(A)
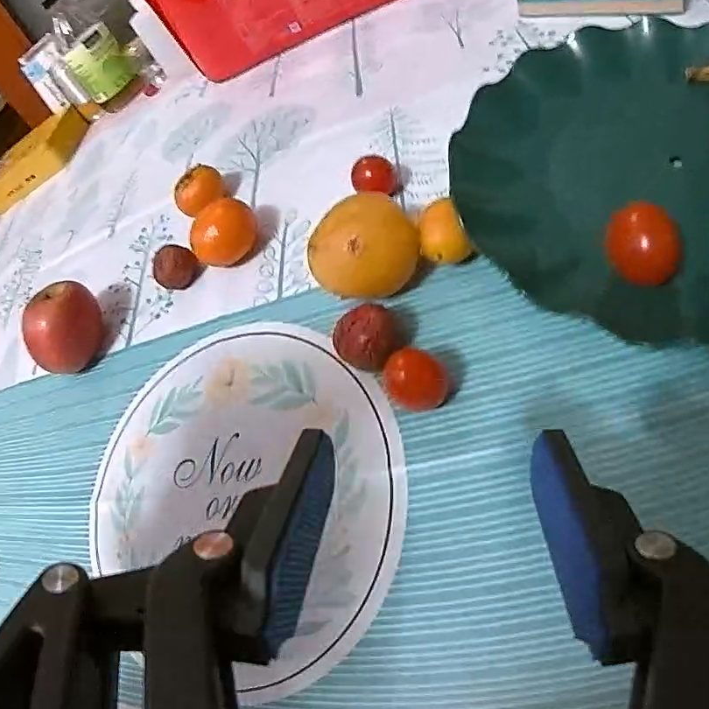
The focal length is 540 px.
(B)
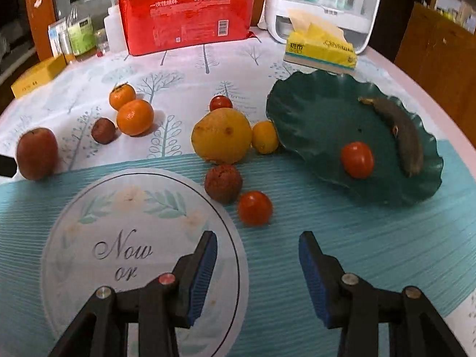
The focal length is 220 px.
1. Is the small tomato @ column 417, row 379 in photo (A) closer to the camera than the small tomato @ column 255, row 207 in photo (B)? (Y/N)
N.
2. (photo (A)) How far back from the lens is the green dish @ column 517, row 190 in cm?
Roughly 27.2 centimetres.
